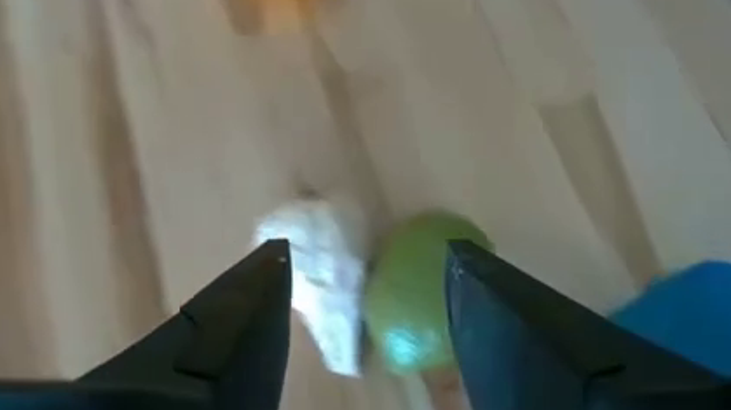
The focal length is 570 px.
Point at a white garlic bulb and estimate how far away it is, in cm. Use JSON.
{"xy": [311, 267], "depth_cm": 19.6}
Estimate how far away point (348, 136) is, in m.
0.254
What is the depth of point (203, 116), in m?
0.254
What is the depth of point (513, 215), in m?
0.246
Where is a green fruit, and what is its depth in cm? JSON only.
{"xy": [421, 292], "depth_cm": 19.1}
